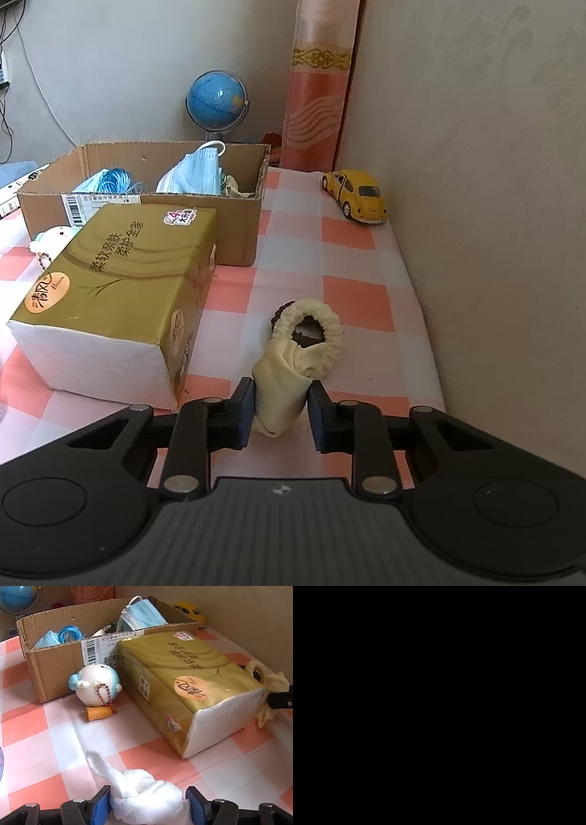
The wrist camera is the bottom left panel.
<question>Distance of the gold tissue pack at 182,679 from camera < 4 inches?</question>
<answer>No.</answer>
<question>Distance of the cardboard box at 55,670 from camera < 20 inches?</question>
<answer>Yes.</answer>
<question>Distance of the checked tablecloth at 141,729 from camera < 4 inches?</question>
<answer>No.</answer>
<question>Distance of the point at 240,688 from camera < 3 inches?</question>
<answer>No.</answer>
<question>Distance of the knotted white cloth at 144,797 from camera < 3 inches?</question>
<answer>No.</answer>
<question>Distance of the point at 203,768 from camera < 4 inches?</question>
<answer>No.</answer>
